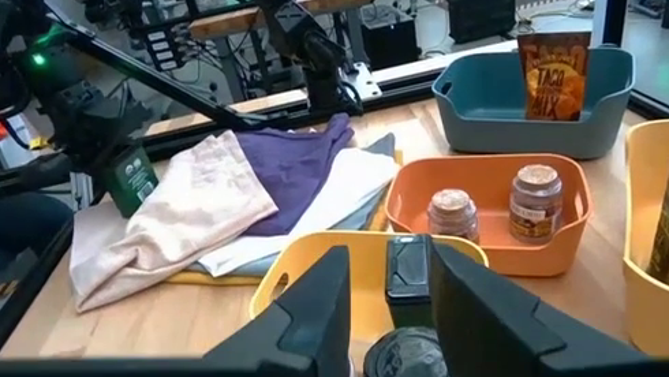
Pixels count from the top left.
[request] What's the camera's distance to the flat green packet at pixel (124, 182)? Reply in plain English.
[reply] The flat green packet at pixel (124, 182) has a depth from the camera of 54.4 cm.
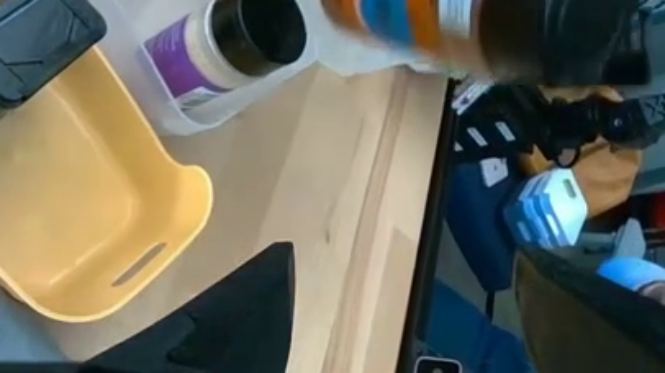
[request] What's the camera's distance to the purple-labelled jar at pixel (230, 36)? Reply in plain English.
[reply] The purple-labelled jar at pixel (230, 36) has a depth from the camera of 24.7 cm.
